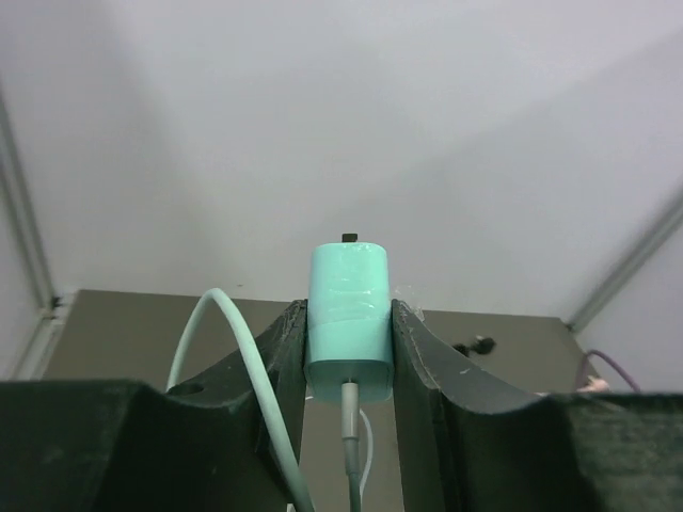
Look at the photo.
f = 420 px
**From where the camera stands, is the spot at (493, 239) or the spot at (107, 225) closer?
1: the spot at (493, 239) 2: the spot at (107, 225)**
2

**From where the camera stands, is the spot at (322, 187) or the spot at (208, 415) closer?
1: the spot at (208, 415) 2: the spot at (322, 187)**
1

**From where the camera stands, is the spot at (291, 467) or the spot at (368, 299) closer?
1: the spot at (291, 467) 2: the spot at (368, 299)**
1

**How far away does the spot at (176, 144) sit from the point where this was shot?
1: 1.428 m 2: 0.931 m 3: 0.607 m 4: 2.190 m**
3

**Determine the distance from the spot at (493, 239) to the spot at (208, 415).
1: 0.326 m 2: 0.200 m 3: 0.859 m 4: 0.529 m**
3

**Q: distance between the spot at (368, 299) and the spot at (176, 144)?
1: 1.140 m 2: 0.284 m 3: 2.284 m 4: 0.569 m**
4

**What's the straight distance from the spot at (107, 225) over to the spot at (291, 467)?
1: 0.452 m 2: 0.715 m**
2

